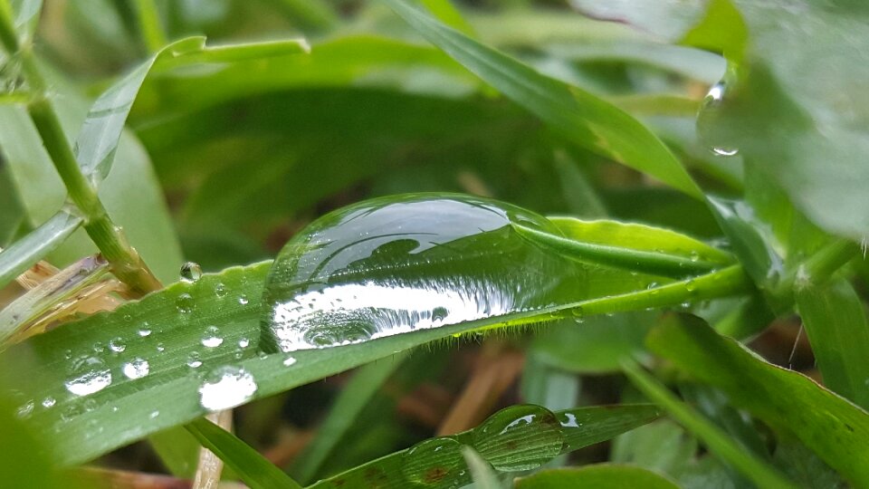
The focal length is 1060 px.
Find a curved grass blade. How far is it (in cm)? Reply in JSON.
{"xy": [129, 86], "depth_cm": 4.7}
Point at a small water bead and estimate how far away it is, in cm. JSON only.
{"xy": [519, 437], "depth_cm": 4.2}
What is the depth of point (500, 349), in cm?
6.9
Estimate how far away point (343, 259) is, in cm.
4.3
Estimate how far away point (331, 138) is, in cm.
6.9
